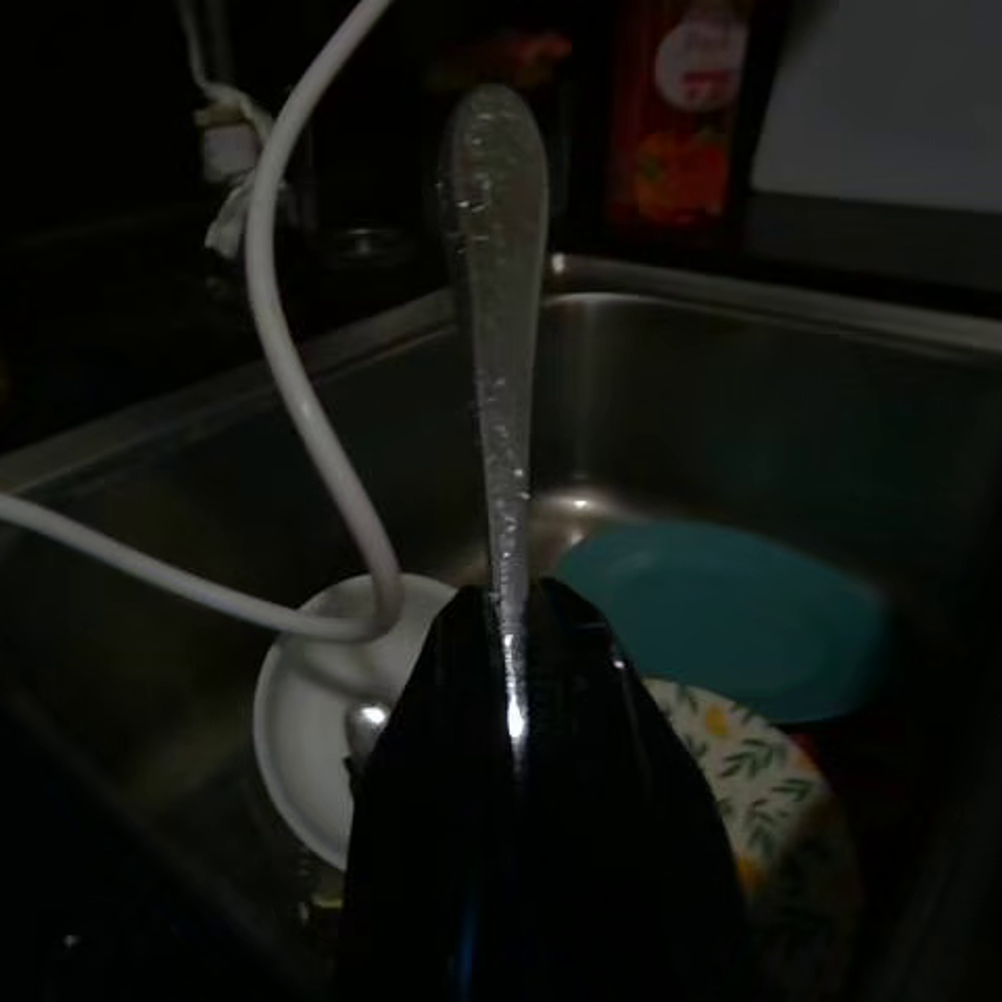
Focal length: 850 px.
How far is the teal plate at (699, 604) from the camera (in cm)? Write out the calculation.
Real size ~ 19.5 cm
Endpoints: (563, 555), (880, 670)
Apparent size = sqrt((880 - 563)**2 + (670 - 555)**2) = 337 px
Distance from the camera = focal length * real size / apparent size = 850 * 19.5 / 337 = 49.2 cm
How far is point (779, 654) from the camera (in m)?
0.481
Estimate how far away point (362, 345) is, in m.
0.465
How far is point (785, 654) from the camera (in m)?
0.481
